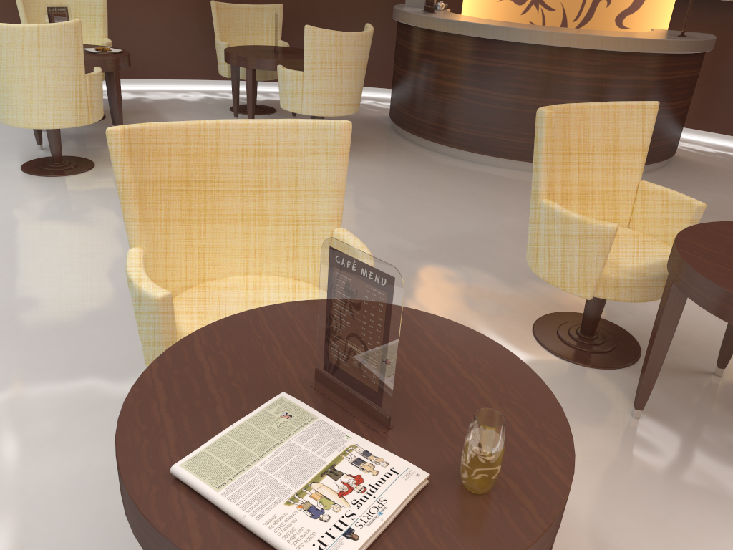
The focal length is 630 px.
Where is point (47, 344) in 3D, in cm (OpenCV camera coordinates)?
(-128, 28, 256)

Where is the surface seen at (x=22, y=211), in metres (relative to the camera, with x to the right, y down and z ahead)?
(-2.03, -0.37, 3.75)

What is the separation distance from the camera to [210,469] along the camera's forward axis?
105 centimetres

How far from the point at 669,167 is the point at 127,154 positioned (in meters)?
5.27

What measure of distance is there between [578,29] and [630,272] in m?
3.29

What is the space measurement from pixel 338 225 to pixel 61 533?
1207mm

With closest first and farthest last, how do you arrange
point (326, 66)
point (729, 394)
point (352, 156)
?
point (729, 394) < point (326, 66) < point (352, 156)

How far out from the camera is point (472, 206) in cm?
440

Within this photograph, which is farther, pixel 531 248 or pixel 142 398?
pixel 531 248

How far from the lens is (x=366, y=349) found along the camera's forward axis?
3.88 feet

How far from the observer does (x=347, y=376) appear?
4.10ft

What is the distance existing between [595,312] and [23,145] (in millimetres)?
4397

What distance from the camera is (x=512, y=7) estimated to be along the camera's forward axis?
25.4 ft

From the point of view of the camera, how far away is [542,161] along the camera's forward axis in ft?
8.09

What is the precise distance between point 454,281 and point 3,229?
8.15 feet

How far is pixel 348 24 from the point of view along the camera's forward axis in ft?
24.1

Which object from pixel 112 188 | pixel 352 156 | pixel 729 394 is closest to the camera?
pixel 729 394

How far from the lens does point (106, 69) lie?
4.72 m

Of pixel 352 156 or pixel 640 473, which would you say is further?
pixel 352 156

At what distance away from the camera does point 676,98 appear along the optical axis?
17.2 feet

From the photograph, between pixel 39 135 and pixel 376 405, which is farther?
pixel 39 135

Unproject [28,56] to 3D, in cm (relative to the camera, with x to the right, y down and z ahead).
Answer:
(-205, -132, 385)

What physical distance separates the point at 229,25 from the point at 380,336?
603 centimetres
